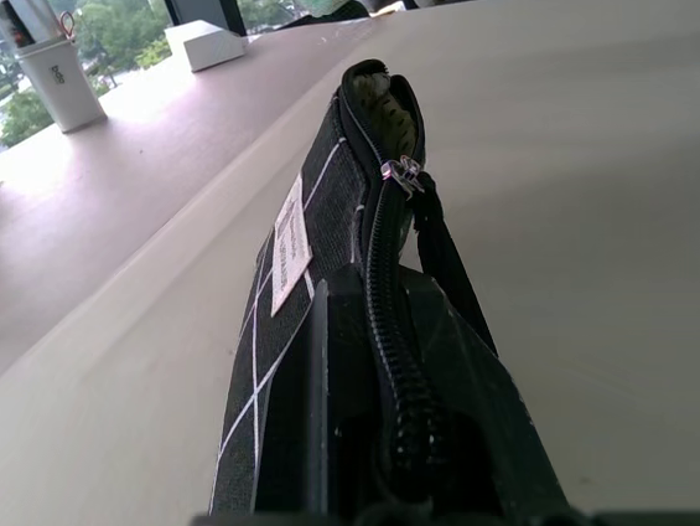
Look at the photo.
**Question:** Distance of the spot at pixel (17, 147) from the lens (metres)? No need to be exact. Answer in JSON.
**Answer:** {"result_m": 0.56}

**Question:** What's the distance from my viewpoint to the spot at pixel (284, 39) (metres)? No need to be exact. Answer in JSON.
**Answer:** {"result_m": 0.68}

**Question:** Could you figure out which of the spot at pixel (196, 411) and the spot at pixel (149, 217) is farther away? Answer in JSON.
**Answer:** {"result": "spot at pixel (149, 217)"}

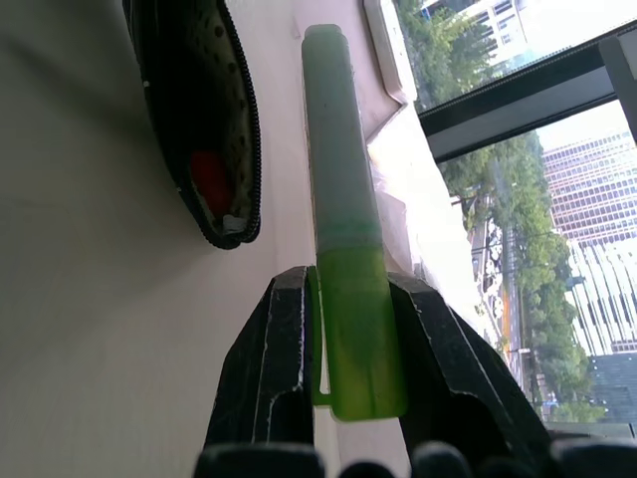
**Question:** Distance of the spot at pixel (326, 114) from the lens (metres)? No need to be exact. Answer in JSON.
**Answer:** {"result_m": 0.11}

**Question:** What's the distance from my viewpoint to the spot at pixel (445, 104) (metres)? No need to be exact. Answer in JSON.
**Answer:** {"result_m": 0.97}

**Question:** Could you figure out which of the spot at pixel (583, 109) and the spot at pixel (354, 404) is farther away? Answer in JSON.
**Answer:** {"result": "spot at pixel (583, 109)"}

